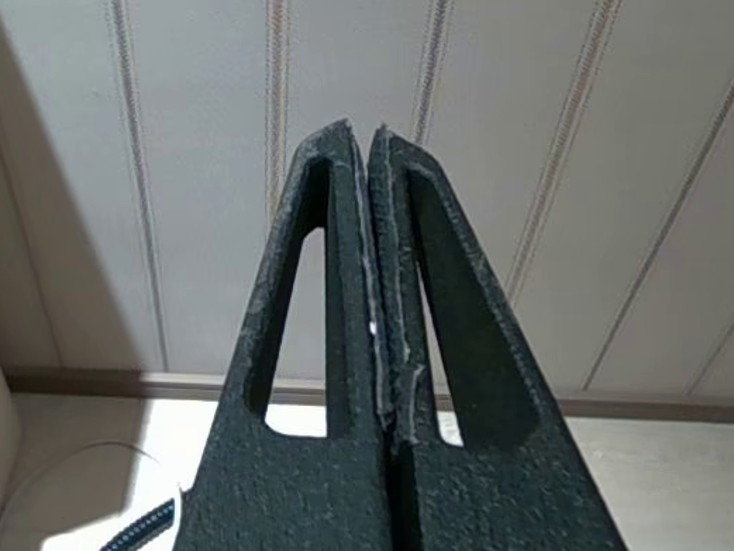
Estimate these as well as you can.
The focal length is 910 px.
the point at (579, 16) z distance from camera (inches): 25.8
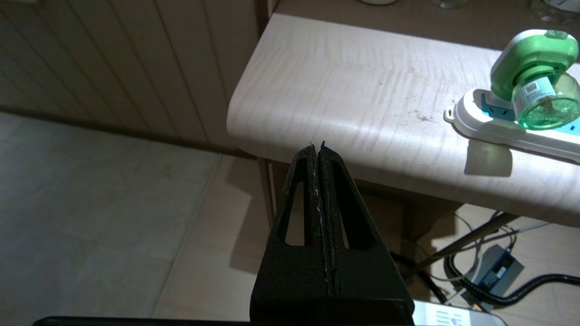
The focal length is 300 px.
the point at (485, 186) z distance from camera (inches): 12.8
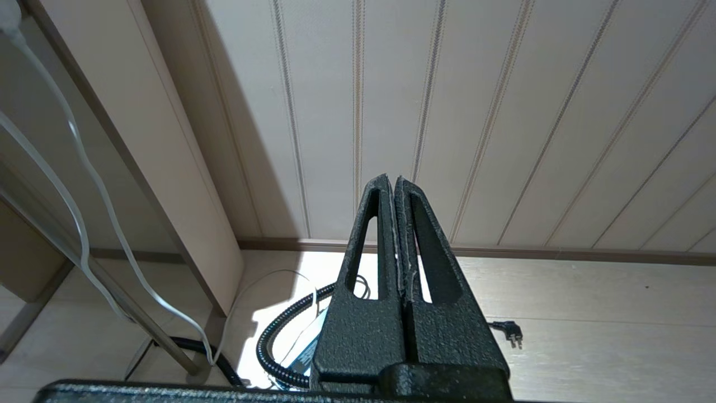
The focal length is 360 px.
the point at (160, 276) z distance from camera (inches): 34.7
